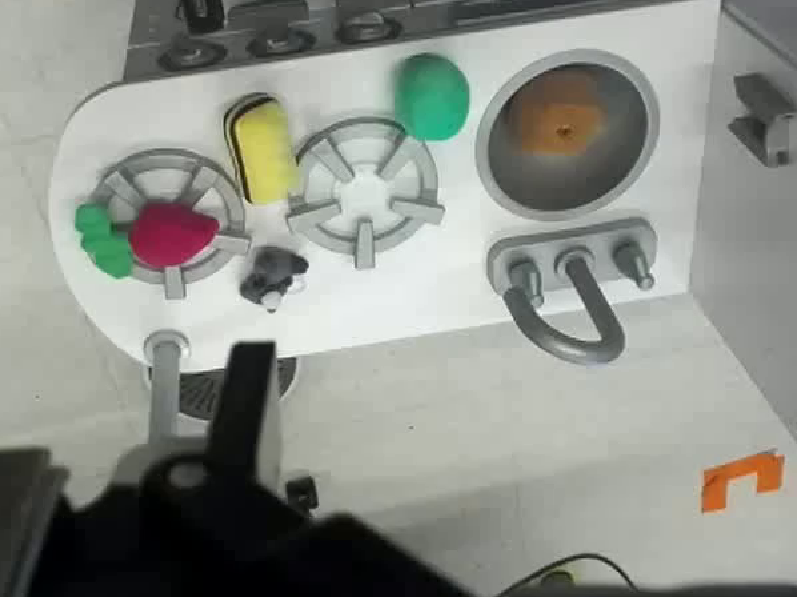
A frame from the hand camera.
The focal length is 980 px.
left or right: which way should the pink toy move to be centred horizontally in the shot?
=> right
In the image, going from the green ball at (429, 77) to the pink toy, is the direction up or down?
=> down
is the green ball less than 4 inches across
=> yep
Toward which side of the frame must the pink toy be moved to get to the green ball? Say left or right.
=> right
